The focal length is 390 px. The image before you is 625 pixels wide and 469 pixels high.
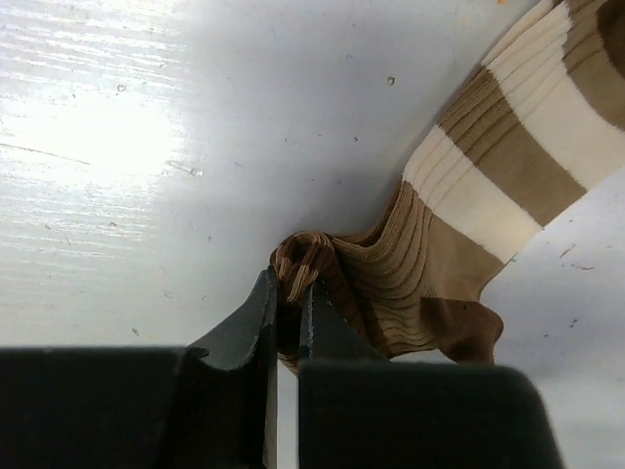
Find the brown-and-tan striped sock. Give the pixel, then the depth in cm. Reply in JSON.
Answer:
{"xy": [493, 183], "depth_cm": 15.7}

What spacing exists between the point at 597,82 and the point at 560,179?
3.8 cm

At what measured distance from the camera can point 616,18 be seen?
130 millimetres

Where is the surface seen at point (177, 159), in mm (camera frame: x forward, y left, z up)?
(135, 47, 26)

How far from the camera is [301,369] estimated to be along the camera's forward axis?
34mm

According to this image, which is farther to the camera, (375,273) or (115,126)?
(375,273)

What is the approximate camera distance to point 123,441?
29 millimetres

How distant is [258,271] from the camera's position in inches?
6.37

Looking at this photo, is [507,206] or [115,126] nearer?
[115,126]

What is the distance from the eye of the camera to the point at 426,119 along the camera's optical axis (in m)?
0.142

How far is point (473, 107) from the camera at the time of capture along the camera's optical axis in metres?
0.140

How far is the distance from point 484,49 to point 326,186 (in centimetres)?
7.2

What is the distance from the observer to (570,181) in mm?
163

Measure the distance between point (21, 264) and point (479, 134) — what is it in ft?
0.585

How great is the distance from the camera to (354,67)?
0.129m

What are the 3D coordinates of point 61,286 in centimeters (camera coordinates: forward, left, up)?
(15.1, 9.8, -2.0)
